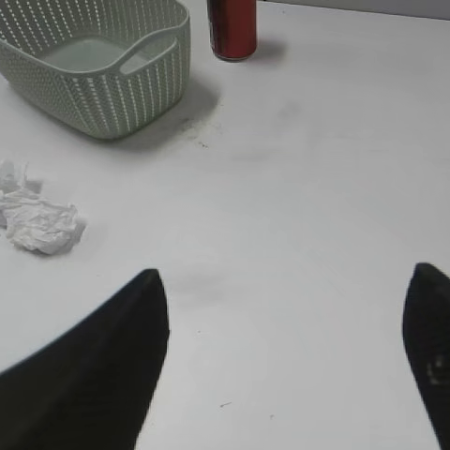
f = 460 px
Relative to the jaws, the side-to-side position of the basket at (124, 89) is 132 millimeters left.
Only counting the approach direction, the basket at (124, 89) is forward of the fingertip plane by 297 millimeters.
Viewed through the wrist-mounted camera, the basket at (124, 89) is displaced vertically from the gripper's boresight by 3 millimeters up.
